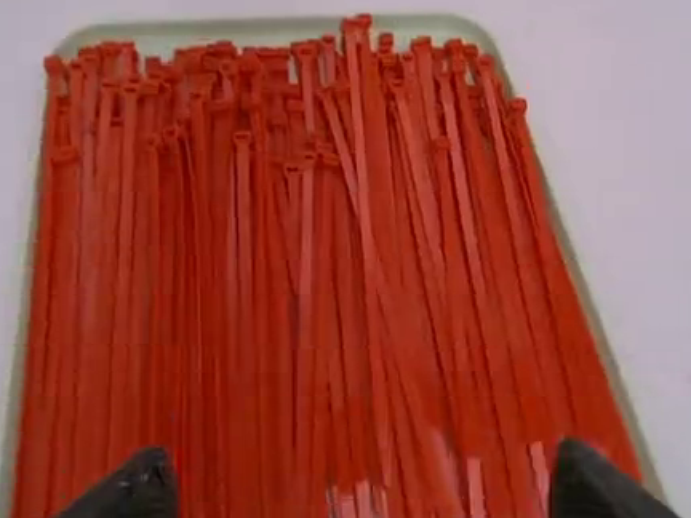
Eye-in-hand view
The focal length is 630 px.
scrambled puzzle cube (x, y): not in the image
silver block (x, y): not found
the tray near <139, 34> camera range: 37 centimeters
